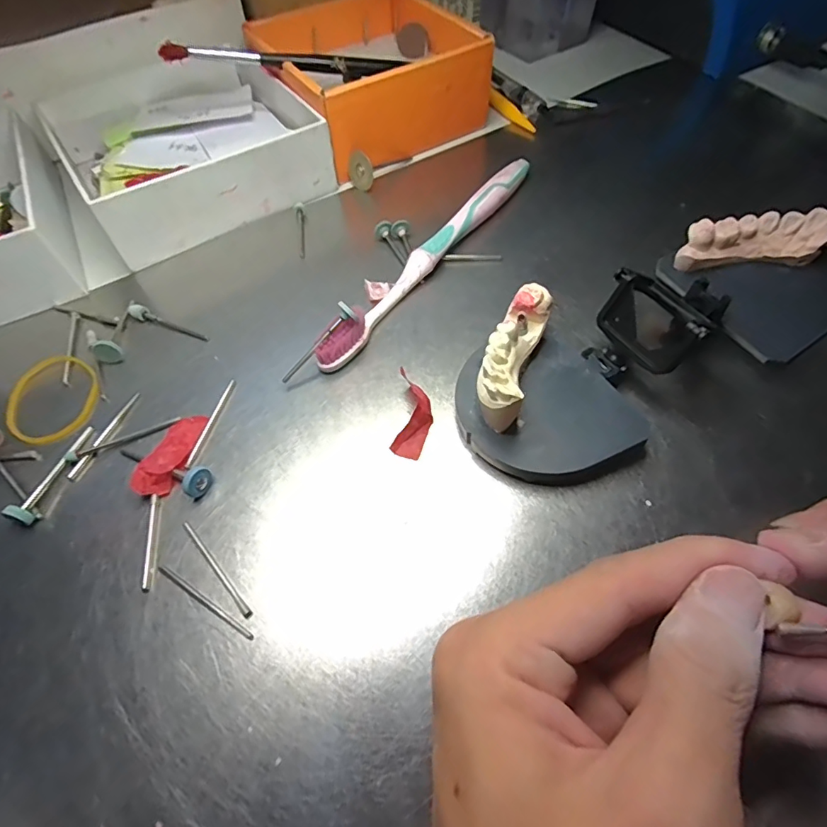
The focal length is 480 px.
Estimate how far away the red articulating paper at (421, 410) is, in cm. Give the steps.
Opposite edges: (404, 368), (393, 453)
Physical span across the line of sight ≈ 3.5 cm
Span in pixels = √((404 - 393)² + (453 - 368)²) = 86 px
Distance = focal length × physical span / span in pixels = 480 × 3.5 / 86 = 19.5 cm
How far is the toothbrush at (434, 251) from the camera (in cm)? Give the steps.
Opposite edges: (319, 368), (526, 161)
Physical span across the line of sight ≈ 15.0 cm
Span in pixels = √((526 - 319)² + (368 - 161)²) = 293 px
Distance = focal length × physical span / span in pixels = 480 × 15.0 / 293 = 24.6 cm
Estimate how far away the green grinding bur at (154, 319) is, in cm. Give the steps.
Opposite edges: (129, 305), (205, 342)
Physical span across the line of sight ≈ 4.1 cm
Span in pixels = √((205 - 129)² + (342 - 305)²) = 85 px
Distance = focal length × physical span / span in pixels = 480 × 4.1 / 85 = 23.2 cm
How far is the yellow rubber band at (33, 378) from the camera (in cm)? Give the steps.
Opposite edges: (7, 399), (100, 398)
Physical span across the line of sight ≈ 4.1 cm
Span in pixels = √((100 - 7)² + (399 - 398)²) = 93 px
Distance = focal length × physical span / span in pixels = 480 × 4.1 / 93 = 21.2 cm
